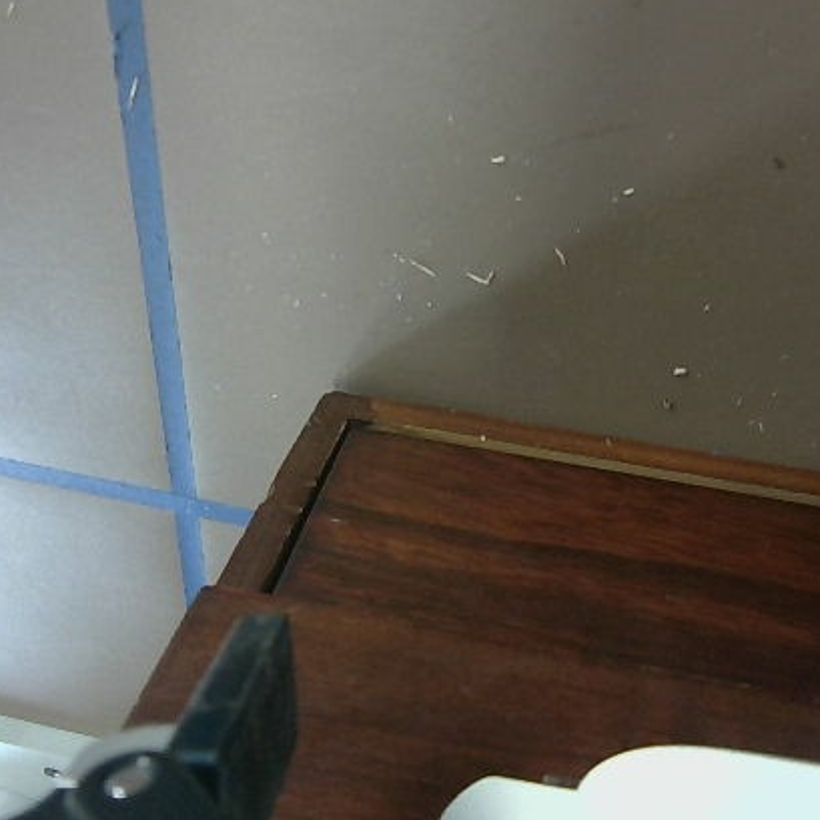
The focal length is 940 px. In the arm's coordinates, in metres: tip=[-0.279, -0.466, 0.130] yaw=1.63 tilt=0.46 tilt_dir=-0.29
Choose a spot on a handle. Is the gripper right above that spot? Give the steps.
Handle: at (712, 814)
Going straight down, the gripper lands at: (630, 250)
Gap right in the image ~ 0.029 m
Gap up in the image ~ -0.051 m
Image right, in the arm's axes = (cos(yaw), sin(yaw)) = (cos(1.63), sin(1.63)) = (-0.059, 0.998)
Image up, in the arm's axes = (-sin(yaw), cos(yaw)) = (-0.998, -0.059)
Move = gap right * image right + gap up * image up = 0.029 * (-0.059, 0.998) + (-0.051) * (-0.998, -0.059) = (0.049, 0.032) m
Target = tip + move = (-0.279, -0.466) + (0.049, 0.032) = (-0.230, -0.434) m
Distance to move = sqrt(0.049**2 + 0.032**2) = 0.059 m
Lined up (within 0.02 m)? 0.059 >= 0.02, so no
